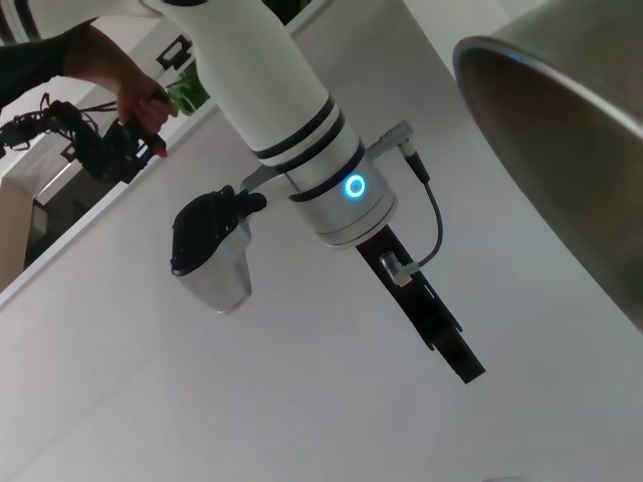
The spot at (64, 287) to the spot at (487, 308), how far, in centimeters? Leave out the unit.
97.2

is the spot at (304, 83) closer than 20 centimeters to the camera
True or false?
False

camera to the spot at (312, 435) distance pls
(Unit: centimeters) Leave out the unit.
68.3

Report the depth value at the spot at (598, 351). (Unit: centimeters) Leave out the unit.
54.6

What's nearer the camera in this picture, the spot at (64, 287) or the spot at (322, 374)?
spot at (322, 374)

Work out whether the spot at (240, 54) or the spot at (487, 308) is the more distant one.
spot at (487, 308)

